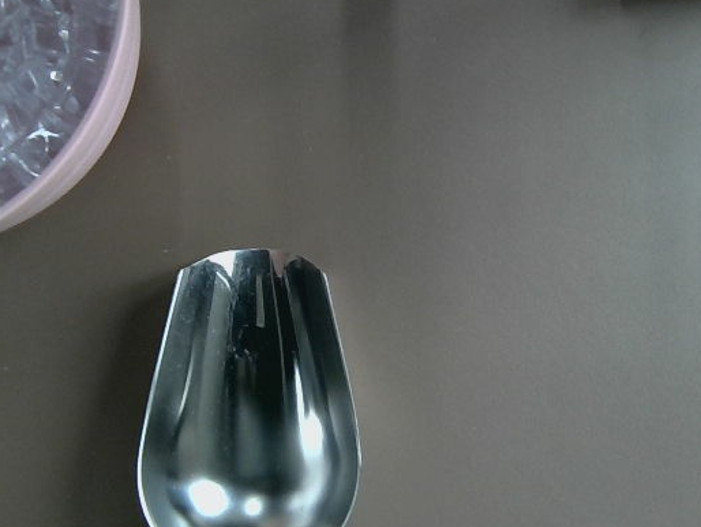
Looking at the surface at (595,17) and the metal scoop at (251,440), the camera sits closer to the metal scoop at (251,440).
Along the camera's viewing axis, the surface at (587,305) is 36.0 centimetres out.
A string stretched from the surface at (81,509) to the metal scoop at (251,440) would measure 11.1 centimetres.
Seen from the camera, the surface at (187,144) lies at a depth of 35.8 centimetres.
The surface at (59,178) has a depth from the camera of 27.2 centimetres.
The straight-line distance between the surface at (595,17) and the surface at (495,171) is 10.8 centimetres.
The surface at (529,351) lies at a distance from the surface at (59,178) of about 25.8 centimetres.
